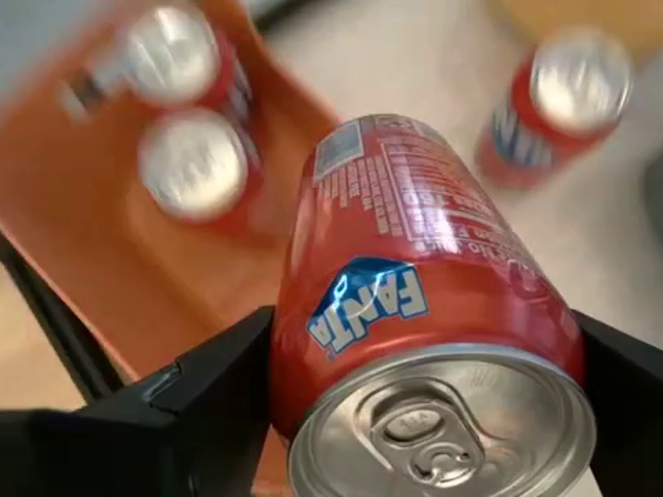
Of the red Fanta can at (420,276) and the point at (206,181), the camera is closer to the red Fanta can at (420,276).
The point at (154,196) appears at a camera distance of 24.6cm.
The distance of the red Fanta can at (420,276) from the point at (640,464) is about 4.7cm.
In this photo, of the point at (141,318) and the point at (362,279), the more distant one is the point at (141,318).
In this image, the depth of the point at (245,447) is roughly 8.5cm.
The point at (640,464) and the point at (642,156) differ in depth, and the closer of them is the point at (640,464).
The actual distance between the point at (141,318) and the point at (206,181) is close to 10.1cm.
